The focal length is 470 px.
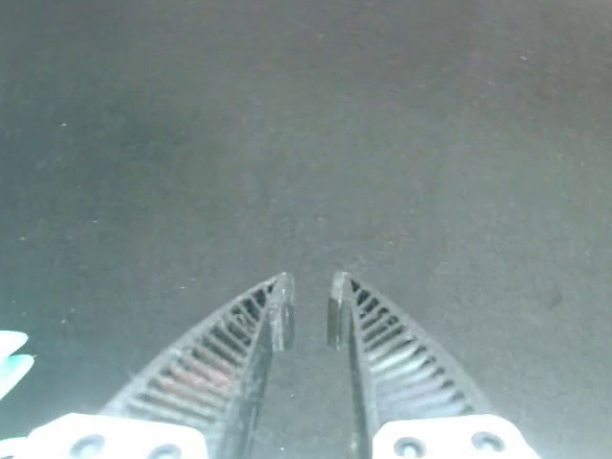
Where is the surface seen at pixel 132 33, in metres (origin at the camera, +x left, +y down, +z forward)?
(0.093, -0.105, 0.255)

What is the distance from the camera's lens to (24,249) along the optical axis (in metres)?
0.238

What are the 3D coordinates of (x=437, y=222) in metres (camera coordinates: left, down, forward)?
(-0.073, -0.004, 0.258)

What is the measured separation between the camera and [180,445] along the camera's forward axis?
0.075m

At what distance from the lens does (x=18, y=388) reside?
0.760 feet

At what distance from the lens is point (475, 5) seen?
10.73 inches

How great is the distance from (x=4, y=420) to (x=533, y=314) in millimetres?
274

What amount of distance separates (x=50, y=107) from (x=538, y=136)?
267 mm

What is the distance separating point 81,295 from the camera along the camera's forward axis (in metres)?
0.238

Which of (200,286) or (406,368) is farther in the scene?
(200,286)

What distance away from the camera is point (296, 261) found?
0.248 m

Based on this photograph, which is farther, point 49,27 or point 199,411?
point 49,27

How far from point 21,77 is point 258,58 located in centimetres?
12.2

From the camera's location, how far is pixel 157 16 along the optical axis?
10.12 inches

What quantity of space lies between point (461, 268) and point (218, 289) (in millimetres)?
131

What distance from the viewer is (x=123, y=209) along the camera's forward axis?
24.4 centimetres

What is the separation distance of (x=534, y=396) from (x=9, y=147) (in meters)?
0.304

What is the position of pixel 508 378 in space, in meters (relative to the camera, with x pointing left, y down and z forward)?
(-0.109, 0.080, 0.253)

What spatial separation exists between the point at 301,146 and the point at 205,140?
51 mm

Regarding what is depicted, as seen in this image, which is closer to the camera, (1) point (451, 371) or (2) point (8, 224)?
(1) point (451, 371)

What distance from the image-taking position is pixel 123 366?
0.236m
